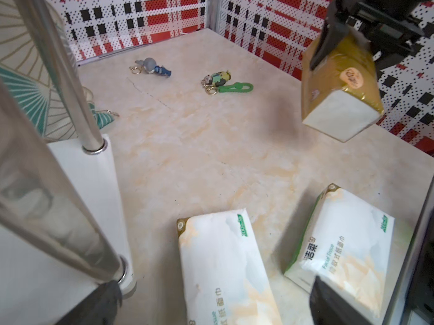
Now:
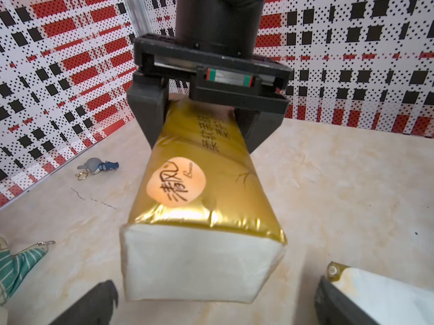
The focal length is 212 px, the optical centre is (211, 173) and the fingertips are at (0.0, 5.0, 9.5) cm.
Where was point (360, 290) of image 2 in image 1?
[345, 198]
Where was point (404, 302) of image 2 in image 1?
[366, 209]
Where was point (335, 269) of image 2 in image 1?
[334, 187]
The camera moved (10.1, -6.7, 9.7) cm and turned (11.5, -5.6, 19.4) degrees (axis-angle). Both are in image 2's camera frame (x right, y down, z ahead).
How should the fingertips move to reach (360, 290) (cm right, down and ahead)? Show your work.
Match in image 1: (345, 198)
Lens distortion: small
With the camera's turn undone = (345, 198) rotated by (-11.5, 5.6, -19.4) degrees = (388, 190)
Parallax in y = 190 - 290 = -100 px
Pixels from centre = 190 - 173 = 17 px
Depth = (focal length × move down - pixels from centre × move ahead) / parallax = (212 × (-6.7) - 17 × 9.7) / (-100) = (-1420.4 - 164.9) / (-100) = -1585.3 / (-100) = 15.9 cm
Right of the camera ≈ 11.2 cm
Down from the camera ≈ 8.3 cm
From the fingertips = (right, down, depth) - fingertips = (11.2, 8.3, 15.9) - (0.0, 5.0, 9.5) = (11.2, 3.3, 6.4) cm
If I closed now, would that point be between the fingertips? no
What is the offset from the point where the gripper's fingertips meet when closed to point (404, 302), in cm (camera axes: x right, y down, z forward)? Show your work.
Match in image 1: (366, 209)
Lens distortion: small
With the camera's turn undone = (366, 209) rotated by (-11.5, 5.6, -19.4) degrees = (417, 194)
Parallax in y = 194 - 302 = -108 px
Pixels from centre = 194 - 173 = 21 px
Depth = (focal length × move down - pixels from centre × move ahead) / parallax = (212 × (-6.7) - 21 × 9.7) / (-108) = (-1420.4 - 203.7) / (-108) = -1624.1 / (-108) = 15.0 cm
Right of the camera ≈ 13.8 cm
Down from the camera ≈ 8.6 cm
From the fingertips = (right, down, depth) - fingertips = (13.8, 8.6, 15.0) - (0.0, 5.0, 9.5) = (13.8, 3.6, 5.5) cm
If I closed now, would that point be between the fingertips? no
